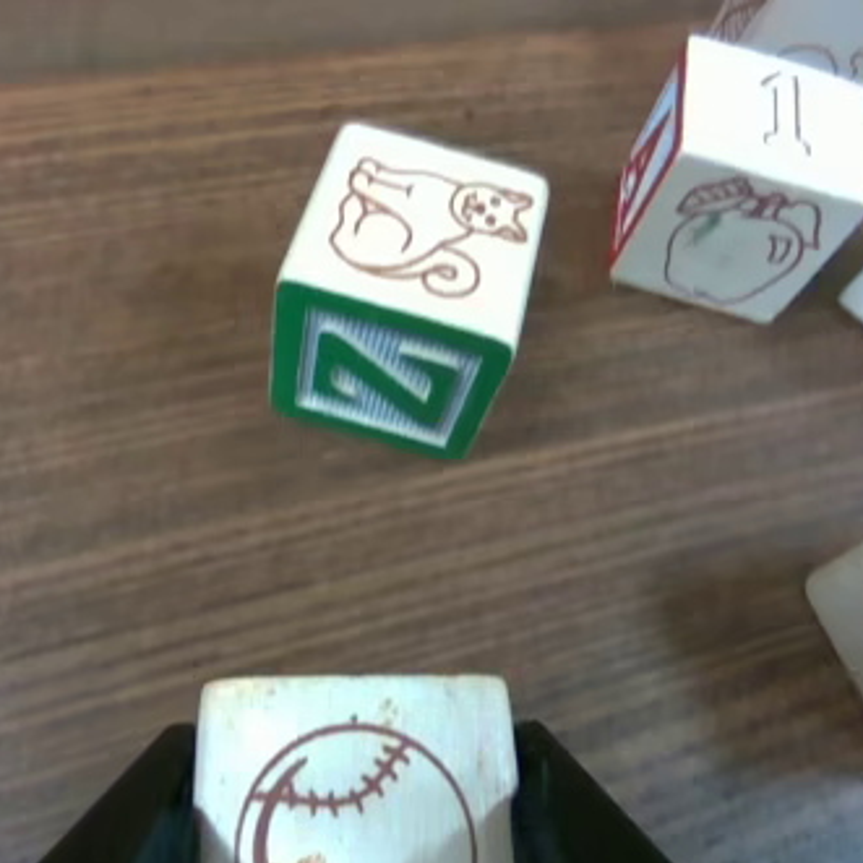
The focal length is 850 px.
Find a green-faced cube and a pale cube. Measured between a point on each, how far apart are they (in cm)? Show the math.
Green-faced cube: at (415, 248), depth ~ 10.6 cm
Pale cube: at (355, 767), depth ~ 8.2 cm
Gap across the image ~ 5.7 cm
Depth gap = 10.6 - 8.2 = 2.4 cm
Distance = sqrt(gap across the image**2 + depth gap**2) = sqrt(5.7**2 + 2.4**2) = 6.2 cm
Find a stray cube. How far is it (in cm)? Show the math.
Position in the image: (752, 168)
Edge pixels: (713, 309), (784, 61)
Size in the image = sqrt((784 - 713)**2 + (309 - 61)**2) = 258 px
Physical size ~ 4.0 cm
Distance = focal length * physical size / size in the image = 850 * 4.0 / 258 = 13.2 cm
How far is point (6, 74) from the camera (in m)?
0.156
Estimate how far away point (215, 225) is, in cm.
14.5
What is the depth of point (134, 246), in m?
0.141
